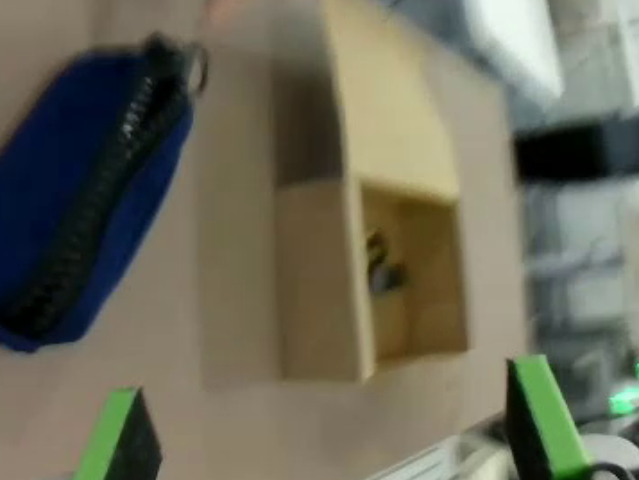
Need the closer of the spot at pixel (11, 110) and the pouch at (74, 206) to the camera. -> The pouch at (74, 206).
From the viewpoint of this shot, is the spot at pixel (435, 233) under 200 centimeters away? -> Yes.
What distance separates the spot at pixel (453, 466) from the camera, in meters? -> 1.13 meters.
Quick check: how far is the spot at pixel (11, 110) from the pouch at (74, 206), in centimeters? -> 12 centimeters.
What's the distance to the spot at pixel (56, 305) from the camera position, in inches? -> 12 inches.
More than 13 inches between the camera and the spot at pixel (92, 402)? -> Yes.
